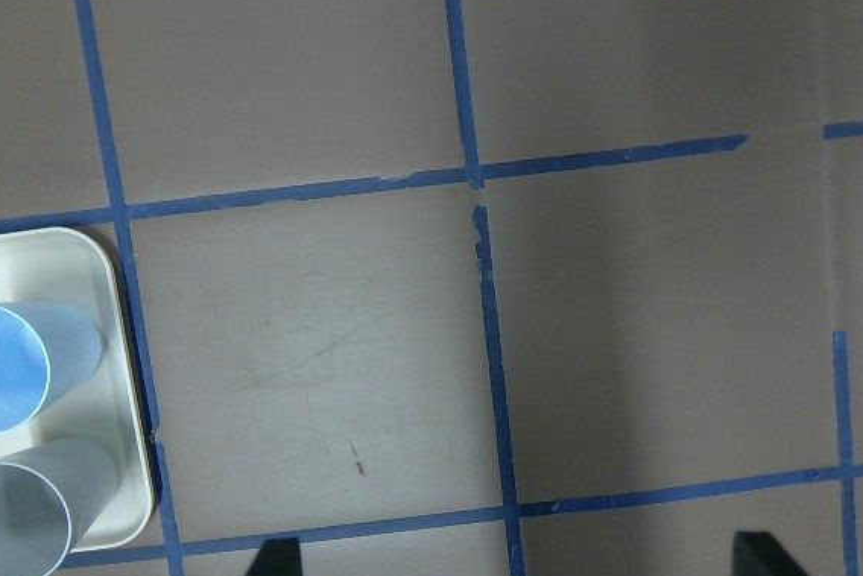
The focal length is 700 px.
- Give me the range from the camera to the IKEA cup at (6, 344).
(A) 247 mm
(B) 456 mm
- (B)
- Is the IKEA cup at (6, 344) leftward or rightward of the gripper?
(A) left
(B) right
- (A)
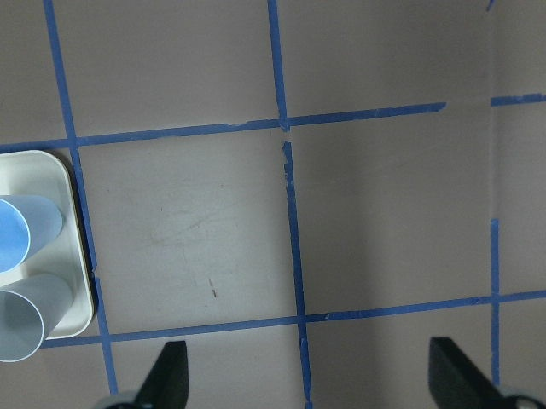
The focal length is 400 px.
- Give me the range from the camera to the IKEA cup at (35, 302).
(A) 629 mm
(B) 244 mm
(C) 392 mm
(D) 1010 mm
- (C)
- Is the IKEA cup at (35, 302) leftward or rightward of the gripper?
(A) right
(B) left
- (B)
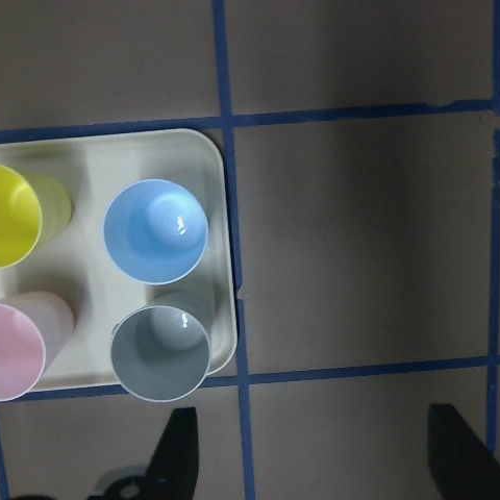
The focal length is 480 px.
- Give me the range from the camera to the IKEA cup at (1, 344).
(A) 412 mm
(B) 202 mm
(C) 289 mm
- (A)
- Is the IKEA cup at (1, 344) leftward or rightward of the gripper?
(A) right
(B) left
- (B)
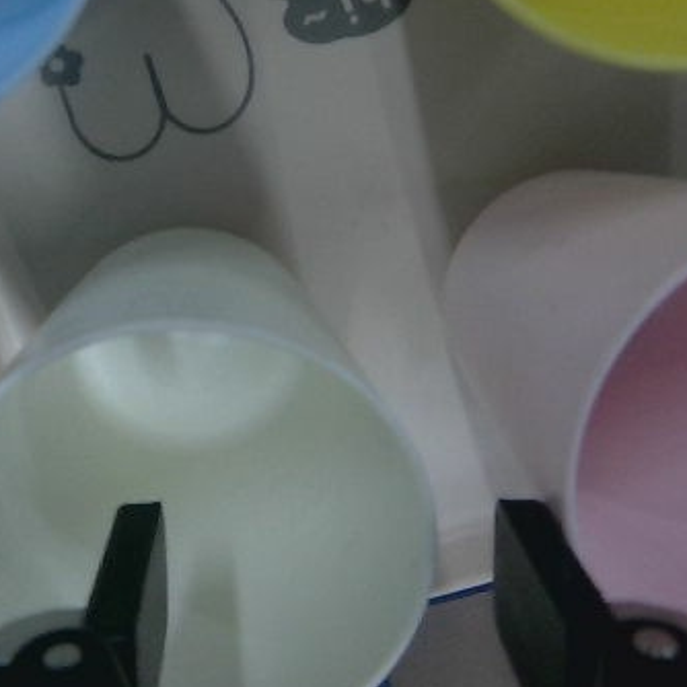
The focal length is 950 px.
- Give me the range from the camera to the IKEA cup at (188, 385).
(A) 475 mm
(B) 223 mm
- (B)
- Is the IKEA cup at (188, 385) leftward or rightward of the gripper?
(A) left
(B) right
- (A)
